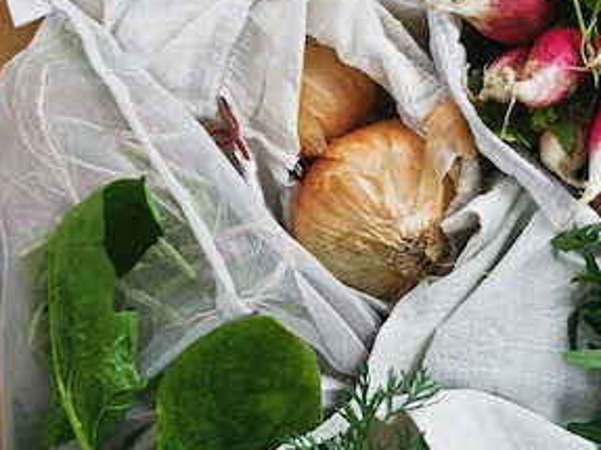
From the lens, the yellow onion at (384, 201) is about 946 millimeters away.
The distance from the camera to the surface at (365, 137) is 959 millimeters.
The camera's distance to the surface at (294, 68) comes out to 953 millimeters.
